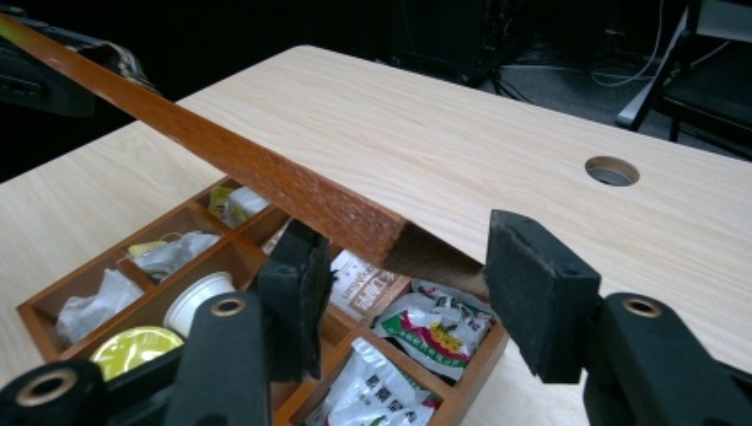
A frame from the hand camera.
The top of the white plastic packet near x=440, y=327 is 5.0 cm above the table.
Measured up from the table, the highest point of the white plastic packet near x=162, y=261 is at 5.4 cm.
